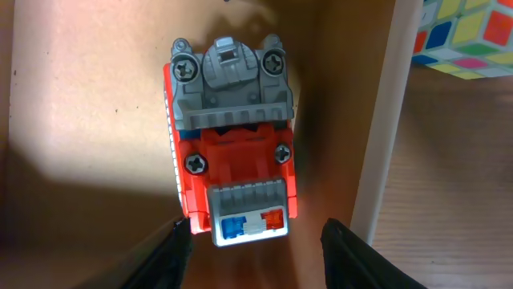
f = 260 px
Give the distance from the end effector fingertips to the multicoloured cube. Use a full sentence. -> The gap between the jaw tips and the multicoloured cube is about 0.158 m.
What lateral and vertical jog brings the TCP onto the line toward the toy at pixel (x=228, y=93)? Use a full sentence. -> For a straight-on approach to the toy at pixel (x=228, y=93), shift the end effector 0.012 m left and 0.042 m up.
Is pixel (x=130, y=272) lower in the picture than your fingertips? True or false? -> True.
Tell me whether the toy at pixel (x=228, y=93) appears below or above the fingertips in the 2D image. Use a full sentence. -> In the 2D image, the toy at pixel (x=228, y=93) is above the fingertips.
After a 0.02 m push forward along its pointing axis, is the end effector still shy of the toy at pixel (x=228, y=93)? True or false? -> True.
